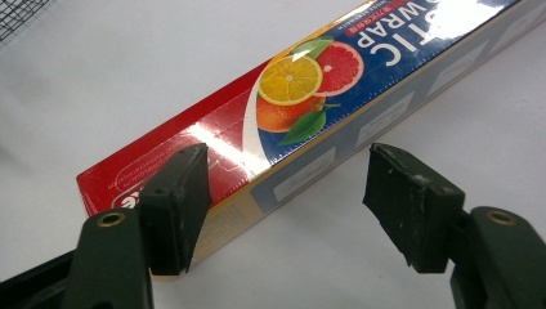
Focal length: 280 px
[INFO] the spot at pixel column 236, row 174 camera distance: 12 cm
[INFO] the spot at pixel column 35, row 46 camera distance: 27 cm
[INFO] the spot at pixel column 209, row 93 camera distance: 21 cm
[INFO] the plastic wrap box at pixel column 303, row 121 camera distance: 13 cm
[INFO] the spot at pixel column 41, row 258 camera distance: 17 cm
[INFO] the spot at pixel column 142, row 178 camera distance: 12 cm
